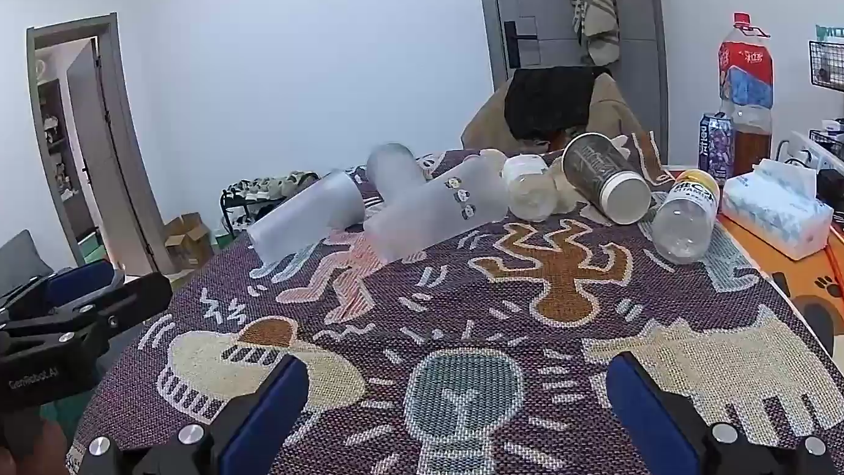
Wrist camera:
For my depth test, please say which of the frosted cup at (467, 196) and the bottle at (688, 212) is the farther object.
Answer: the frosted cup
